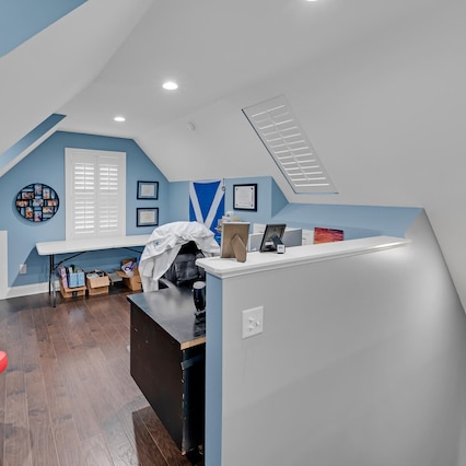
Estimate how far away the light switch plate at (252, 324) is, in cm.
150.4
